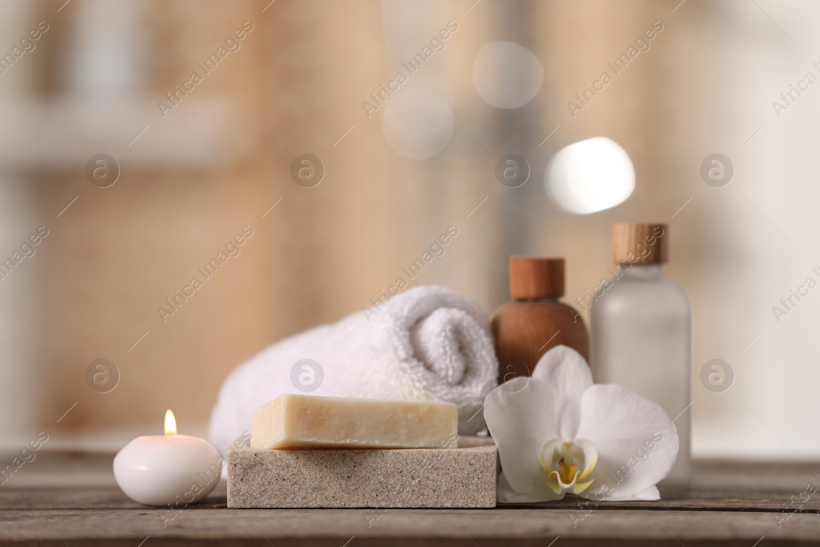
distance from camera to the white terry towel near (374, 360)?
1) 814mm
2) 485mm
2)

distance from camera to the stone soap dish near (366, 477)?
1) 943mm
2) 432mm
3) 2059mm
2)

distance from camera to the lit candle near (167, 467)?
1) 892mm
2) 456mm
2)

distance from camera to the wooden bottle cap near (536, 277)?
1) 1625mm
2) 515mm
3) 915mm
2)

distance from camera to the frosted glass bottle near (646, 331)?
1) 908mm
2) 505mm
2)

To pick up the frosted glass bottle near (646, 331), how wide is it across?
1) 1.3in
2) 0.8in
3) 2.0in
3)

